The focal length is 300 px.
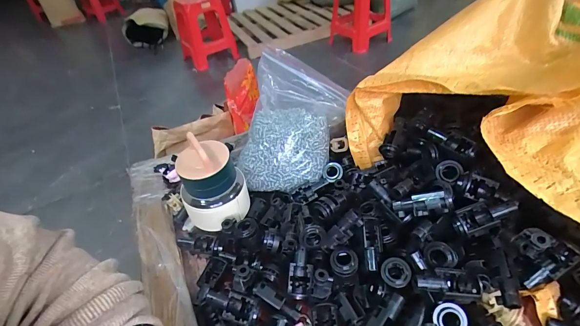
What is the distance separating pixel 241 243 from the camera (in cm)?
35.8

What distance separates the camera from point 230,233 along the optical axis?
34.5 cm

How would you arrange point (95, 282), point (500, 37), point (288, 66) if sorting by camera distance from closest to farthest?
point (95, 282)
point (500, 37)
point (288, 66)

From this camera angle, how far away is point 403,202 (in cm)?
30.5

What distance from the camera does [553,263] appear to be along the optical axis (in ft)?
0.910

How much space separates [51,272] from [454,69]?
439mm

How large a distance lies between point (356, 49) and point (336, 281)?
86.87 inches

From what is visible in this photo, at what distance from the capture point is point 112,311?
23.5cm

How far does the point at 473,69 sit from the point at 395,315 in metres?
0.283

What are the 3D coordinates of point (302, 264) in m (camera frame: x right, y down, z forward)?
(0.014, 0.106, 0.318)

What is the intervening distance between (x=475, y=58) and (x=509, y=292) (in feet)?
0.816

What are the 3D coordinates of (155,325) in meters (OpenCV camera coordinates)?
(-0.109, 0.132, 0.247)

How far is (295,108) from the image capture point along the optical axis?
453 mm

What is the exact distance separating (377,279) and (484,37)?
294mm

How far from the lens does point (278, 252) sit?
0.336 m

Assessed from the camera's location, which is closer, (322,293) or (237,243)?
(322,293)

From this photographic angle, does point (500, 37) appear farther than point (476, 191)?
Yes

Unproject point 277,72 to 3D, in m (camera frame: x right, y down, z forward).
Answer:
(-0.019, -0.133, 0.446)

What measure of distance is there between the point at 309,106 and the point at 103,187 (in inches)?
59.34

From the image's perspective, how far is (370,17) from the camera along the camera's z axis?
7.727 ft

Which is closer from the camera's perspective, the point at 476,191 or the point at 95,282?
the point at 95,282

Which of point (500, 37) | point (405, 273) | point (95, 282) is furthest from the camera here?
point (500, 37)

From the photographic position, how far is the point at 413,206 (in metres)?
0.298
